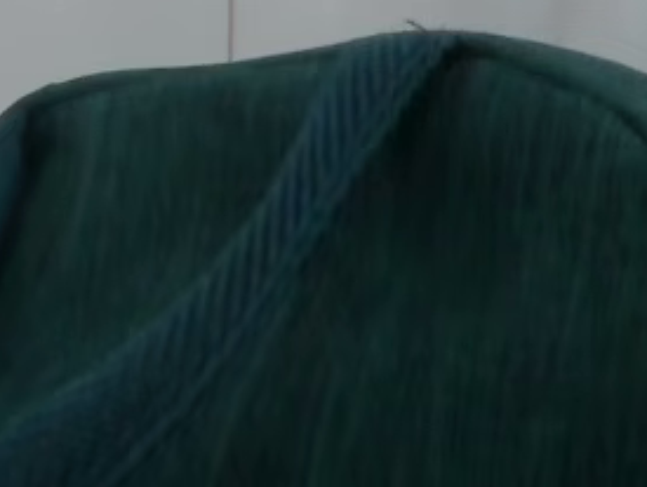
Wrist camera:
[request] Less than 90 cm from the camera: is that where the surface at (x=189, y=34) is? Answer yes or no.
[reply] Yes
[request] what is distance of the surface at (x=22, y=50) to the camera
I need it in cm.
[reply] About 58 cm.
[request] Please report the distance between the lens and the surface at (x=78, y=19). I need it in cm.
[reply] I'd say 61 cm.
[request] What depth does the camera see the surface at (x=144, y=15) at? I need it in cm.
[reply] Somewhere near 65 cm.
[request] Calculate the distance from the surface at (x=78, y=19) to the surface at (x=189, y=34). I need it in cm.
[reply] Just about 7 cm.
